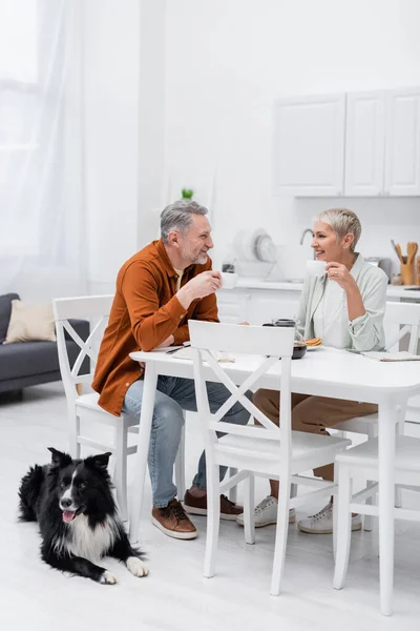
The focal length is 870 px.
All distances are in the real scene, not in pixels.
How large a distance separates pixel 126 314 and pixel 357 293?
2.80ft

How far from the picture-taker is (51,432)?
4855 millimetres

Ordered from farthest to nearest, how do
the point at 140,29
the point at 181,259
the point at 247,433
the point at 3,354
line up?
the point at 140,29, the point at 3,354, the point at 181,259, the point at 247,433

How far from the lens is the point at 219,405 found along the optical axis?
134 inches

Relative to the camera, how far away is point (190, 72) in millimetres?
6852

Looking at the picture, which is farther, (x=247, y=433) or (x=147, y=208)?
(x=147, y=208)

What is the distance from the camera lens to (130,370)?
3246 mm

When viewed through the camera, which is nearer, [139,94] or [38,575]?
[38,575]

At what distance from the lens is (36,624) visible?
98.3 inches

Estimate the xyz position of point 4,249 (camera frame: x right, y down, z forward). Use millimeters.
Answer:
(-1496, -478, 6367)

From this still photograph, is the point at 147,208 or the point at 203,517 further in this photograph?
the point at 147,208

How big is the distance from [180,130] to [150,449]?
4.24 meters

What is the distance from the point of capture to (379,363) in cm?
294

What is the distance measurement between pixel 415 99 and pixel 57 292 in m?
3.02

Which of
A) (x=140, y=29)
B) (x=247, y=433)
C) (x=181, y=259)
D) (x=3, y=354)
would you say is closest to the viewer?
(x=247, y=433)

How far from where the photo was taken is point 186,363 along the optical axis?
291cm

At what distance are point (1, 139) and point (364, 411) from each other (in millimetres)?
4088

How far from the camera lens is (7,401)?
575 cm

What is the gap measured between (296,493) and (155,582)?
92 centimetres

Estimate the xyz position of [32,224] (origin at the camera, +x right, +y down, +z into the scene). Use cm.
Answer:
(-133, -68, 654)

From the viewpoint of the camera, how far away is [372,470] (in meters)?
2.66

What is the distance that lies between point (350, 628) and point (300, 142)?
4.02m

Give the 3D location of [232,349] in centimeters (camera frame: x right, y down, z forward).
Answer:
(7, 10, 265)
